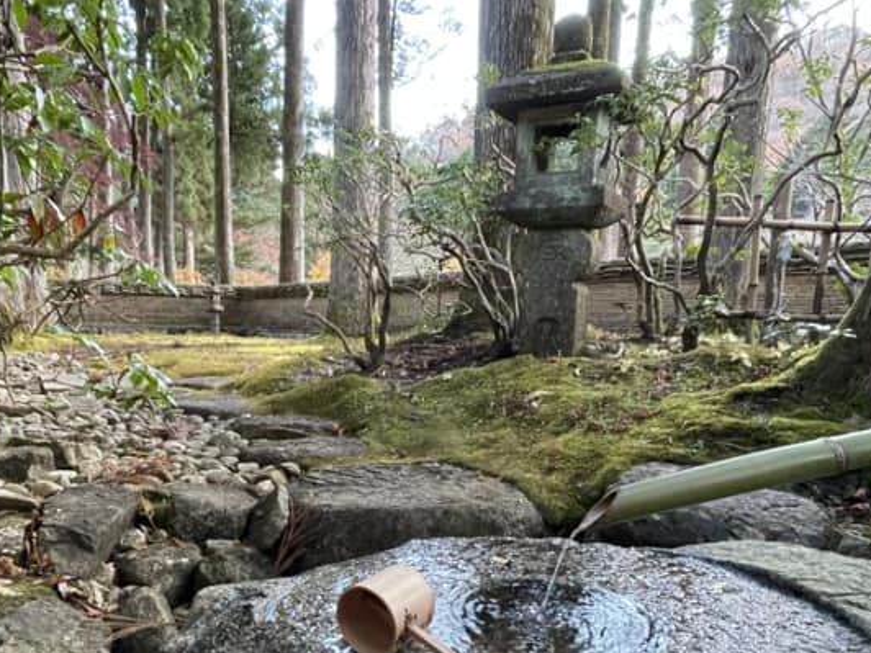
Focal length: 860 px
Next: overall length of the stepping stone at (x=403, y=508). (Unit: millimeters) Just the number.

512

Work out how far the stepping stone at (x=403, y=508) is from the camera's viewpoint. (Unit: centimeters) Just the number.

183.0

